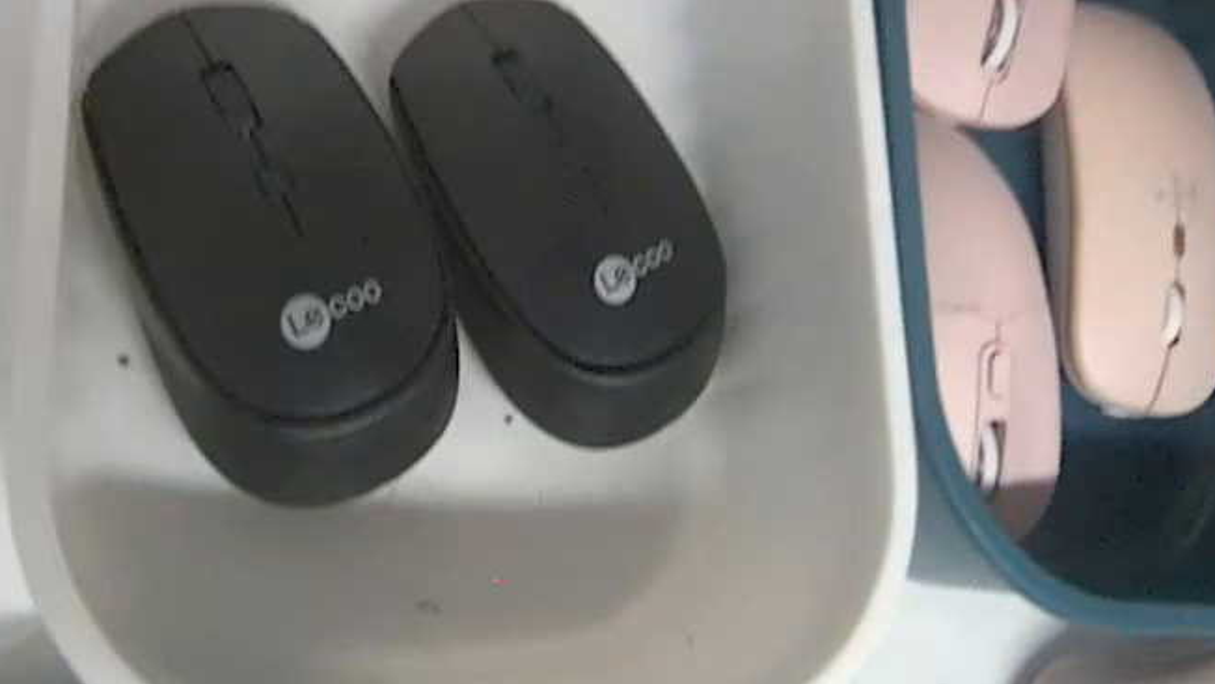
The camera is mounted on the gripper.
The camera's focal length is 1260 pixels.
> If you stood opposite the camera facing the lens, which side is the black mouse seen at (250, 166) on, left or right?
Right.
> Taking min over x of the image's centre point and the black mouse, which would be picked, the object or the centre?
The object.
